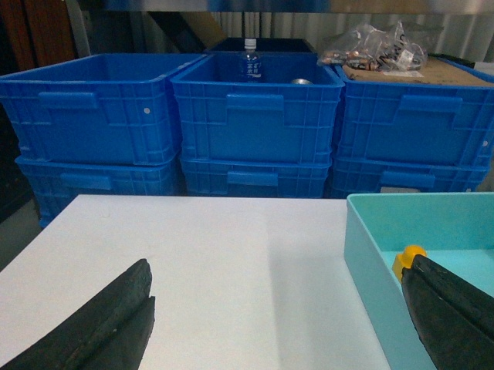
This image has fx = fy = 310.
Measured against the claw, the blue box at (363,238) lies right.
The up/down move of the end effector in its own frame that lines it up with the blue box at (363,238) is 167mm down.
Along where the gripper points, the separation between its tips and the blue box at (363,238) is 218mm.
